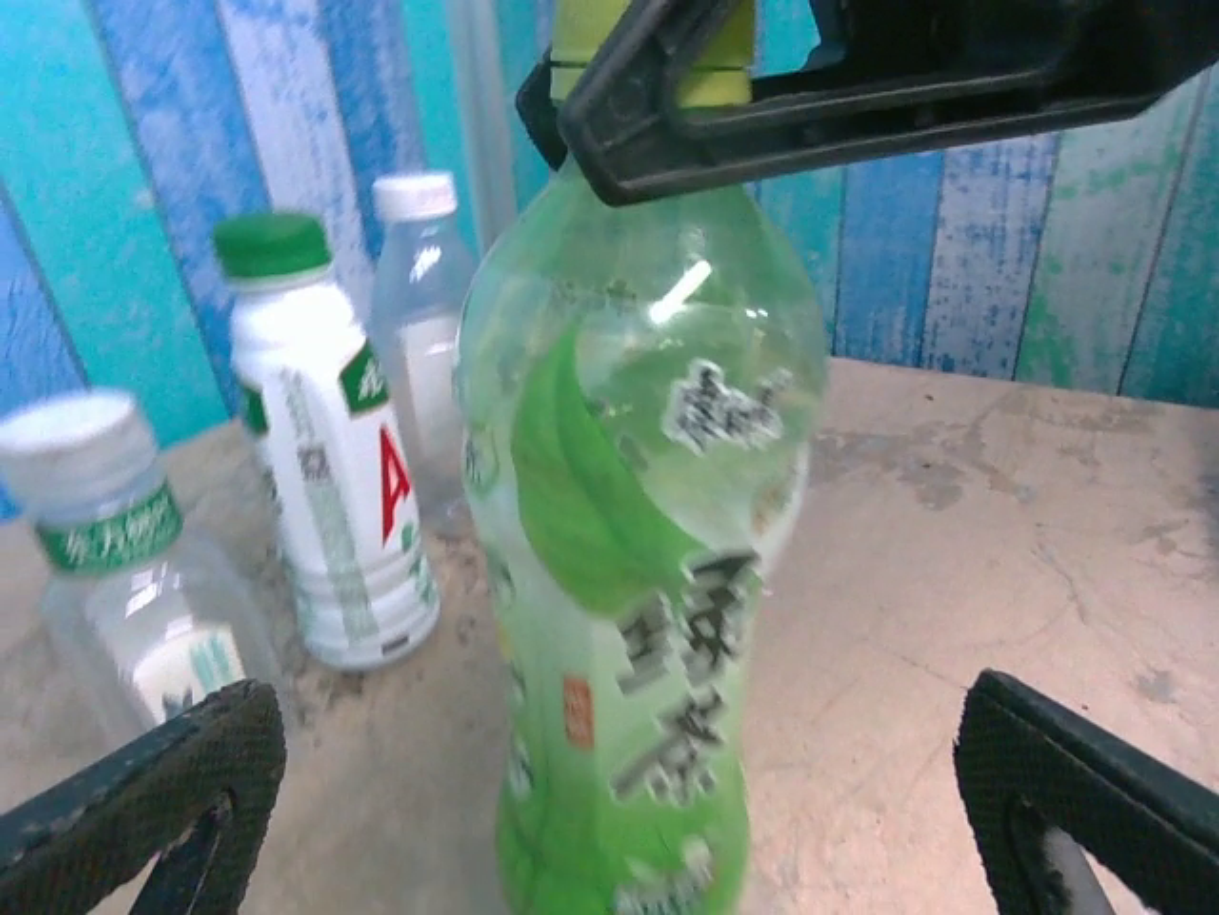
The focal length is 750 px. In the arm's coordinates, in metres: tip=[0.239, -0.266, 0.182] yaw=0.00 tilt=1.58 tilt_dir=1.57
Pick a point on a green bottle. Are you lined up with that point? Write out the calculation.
Green bottle: at (639, 572)
Spot straight below the gripper: below the picture
Offset right in the picture ≈ 0.003 m
Offset up in the picture ≈ 0.029 m
Picture right, in the arm's axes = (cos(yaw), sin(yaw)) = (cos(0.00), sin(0.00)) = (1.000, 0.000)
Picture up, in the arm's axes = (-sin(yaw), cos(yaw)) = (0.000, 1.000)
Move = offset right * picture right + offset up * picture up = 0.003 * (1.000, 0.000) + 0.029 * (0.000, 1.000) = (0.003, 0.029) m
New position = tip + move = (0.239, -0.266) + (0.003, 0.029) = (0.242, -0.237) m
Length of the move = sqrt(0.003^2 + 0.029^2) = 0.029 m
Lined up (within 0.02 m)? 0.029 >= 0.02, so no
